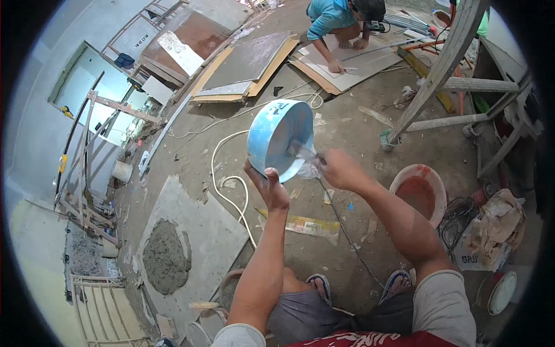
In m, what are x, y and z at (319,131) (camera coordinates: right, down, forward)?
(0.222, -0.229, 0.913)

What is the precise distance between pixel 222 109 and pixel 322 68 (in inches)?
34.35

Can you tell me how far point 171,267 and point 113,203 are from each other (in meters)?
2.786

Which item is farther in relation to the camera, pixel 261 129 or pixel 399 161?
pixel 399 161

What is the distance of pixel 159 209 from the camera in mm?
1294

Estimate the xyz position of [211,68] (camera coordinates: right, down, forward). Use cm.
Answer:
(-78.2, -125.2, 174.0)

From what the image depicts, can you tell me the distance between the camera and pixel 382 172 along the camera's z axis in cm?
69.1

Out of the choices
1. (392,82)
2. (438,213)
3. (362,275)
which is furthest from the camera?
(392,82)

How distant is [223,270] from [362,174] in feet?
2.863

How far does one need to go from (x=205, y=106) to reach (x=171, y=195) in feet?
2.962

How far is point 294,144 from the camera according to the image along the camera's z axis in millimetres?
415

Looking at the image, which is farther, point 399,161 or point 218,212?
point 218,212

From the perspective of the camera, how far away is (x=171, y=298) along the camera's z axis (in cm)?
92.9

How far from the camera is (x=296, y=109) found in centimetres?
38.3

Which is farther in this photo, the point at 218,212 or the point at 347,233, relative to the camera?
the point at 218,212

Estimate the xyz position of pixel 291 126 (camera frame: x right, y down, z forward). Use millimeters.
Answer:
(31, -111, 404)

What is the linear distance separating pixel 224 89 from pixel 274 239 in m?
1.363

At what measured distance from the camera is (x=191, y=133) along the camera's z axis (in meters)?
1.529

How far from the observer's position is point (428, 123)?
44.4 centimetres

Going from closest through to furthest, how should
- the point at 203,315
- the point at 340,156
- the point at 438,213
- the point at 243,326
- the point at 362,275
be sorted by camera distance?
the point at 243,326 → the point at 340,156 → the point at 438,213 → the point at 362,275 → the point at 203,315

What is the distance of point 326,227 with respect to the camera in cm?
72.3

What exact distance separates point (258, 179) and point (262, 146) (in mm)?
90

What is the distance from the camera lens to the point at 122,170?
6.440 feet
